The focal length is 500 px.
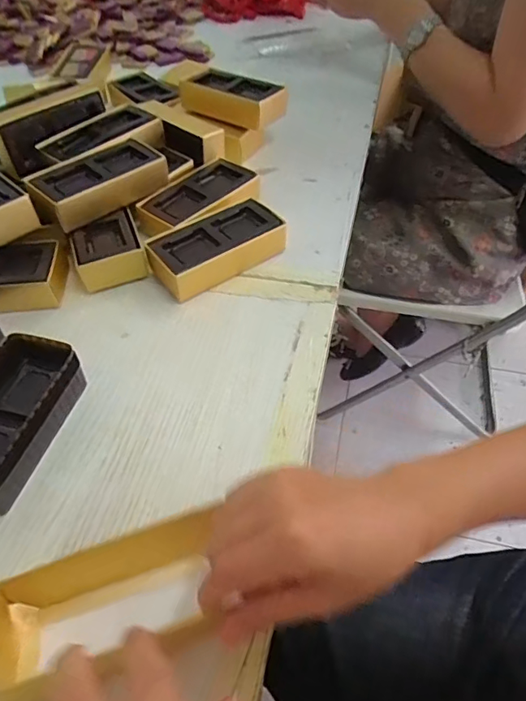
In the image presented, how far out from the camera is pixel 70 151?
492mm

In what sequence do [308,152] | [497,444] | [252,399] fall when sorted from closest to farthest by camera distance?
[497,444]
[252,399]
[308,152]

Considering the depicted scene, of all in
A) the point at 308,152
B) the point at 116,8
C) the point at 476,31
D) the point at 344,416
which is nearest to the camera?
the point at 308,152

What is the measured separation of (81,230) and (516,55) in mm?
547

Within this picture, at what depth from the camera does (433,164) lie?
76.7 cm

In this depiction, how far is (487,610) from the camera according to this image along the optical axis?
0.44 meters

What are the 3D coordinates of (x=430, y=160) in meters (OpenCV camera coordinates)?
(0.260, -0.296, 0.774)

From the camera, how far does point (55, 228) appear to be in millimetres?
445

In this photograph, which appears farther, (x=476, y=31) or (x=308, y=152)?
(x=476, y=31)

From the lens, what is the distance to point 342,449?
3.841ft

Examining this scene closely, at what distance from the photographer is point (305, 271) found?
44.6 centimetres

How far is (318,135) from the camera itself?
58.6 cm

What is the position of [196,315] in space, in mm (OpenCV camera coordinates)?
(-55, -30, 417)

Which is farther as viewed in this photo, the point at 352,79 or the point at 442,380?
the point at 442,380

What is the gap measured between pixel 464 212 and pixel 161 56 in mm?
525

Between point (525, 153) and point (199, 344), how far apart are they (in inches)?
22.26

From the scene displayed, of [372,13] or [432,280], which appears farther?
[432,280]

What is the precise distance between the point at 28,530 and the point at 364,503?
0.21 metres

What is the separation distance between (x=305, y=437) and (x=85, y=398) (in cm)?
16.5

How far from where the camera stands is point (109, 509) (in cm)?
31.8

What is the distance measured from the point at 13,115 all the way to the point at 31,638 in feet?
1.48

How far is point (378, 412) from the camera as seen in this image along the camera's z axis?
1151 millimetres

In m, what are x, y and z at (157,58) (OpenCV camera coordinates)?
(-0.163, -0.453, 0.773)
